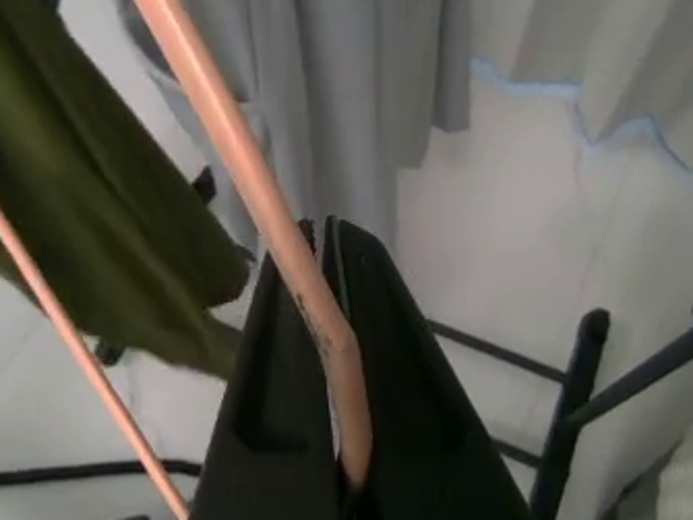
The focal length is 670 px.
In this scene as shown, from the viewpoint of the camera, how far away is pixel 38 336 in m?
1.119

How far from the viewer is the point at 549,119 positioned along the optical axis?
4.332ft

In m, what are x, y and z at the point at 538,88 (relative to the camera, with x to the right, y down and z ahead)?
(0.370, -0.337, 1.357)

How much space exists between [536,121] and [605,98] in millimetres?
154

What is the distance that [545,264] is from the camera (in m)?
1.180

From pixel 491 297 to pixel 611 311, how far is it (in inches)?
7.47

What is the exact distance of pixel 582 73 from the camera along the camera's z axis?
128.5cm

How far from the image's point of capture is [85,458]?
3.374 ft

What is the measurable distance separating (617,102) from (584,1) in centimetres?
17.7

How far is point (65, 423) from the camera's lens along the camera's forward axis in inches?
41.40

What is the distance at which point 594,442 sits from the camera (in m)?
1.058

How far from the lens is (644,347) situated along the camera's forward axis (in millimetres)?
1113

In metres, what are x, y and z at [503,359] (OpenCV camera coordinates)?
(0.247, 0.159, 1.107)

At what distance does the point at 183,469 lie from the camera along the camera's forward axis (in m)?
1.026

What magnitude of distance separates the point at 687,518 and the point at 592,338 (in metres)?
0.477

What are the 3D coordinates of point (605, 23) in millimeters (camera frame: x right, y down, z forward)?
(420, -389, 1151)

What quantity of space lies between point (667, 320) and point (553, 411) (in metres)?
0.244
